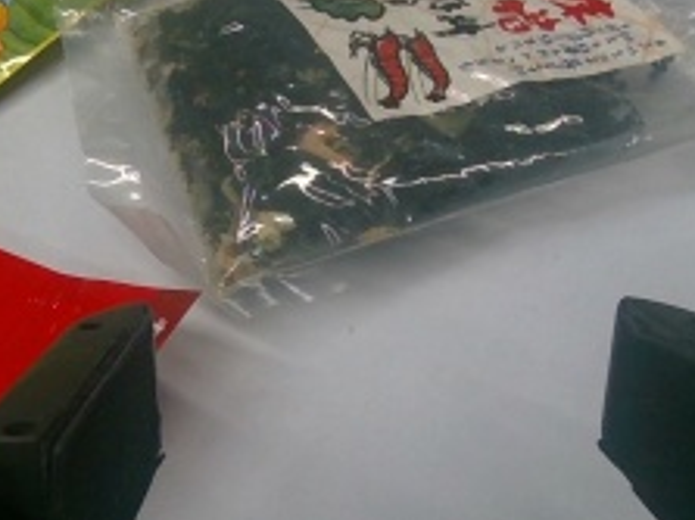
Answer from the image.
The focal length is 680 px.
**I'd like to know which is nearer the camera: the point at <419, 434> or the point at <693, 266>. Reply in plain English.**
When the point at <419, 434> and the point at <693, 266> are compared by distance to the camera, the closer is the point at <419, 434>.

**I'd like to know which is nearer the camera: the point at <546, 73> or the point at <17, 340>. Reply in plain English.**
When the point at <546, 73> and the point at <17, 340> are compared by distance to the camera, the closer is the point at <17, 340>.

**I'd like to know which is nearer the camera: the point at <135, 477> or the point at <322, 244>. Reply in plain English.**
When the point at <135, 477> and the point at <322, 244> are compared by distance to the camera, the closer is the point at <135, 477>.

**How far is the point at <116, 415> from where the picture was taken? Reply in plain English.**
From the lens, the point at <116, 415> is about 8.0 cm away.

